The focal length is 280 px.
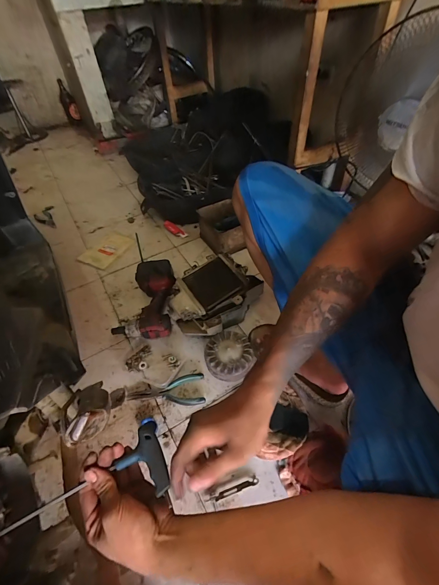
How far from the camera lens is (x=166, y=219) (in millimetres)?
1254

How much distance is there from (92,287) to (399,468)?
0.999m

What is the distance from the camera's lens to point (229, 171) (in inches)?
60.21

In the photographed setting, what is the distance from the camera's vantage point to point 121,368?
0.776m

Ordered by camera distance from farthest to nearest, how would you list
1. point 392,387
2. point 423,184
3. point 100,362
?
point 100,362
point 392,387
point 423,184

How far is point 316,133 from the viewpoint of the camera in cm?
144.3

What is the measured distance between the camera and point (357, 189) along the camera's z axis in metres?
1.398

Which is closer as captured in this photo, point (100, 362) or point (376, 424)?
point (376, 424)

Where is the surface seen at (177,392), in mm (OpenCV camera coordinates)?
(-109, 256, 723)

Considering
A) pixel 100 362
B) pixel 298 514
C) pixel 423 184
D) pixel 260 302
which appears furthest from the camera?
pixel 260 302

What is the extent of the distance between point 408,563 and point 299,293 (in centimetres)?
27.0

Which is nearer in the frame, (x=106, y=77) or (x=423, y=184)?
(x=423, y=184)

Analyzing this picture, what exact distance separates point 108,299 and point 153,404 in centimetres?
42.7

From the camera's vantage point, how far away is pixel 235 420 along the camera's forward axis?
1.041ft

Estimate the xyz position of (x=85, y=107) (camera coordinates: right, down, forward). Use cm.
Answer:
(-101.3, -140.2, 213.1)

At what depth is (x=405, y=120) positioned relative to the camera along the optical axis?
70.9 cm

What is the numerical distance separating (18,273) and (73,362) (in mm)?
393

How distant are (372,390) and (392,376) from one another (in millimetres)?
33

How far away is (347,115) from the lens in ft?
3.656

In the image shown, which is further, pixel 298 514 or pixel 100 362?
pixel 100 362

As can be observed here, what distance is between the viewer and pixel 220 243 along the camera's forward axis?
1.057 m

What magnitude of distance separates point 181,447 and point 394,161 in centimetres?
37.3

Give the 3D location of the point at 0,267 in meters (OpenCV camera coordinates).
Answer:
(-0.489, -0.055, 0.629)
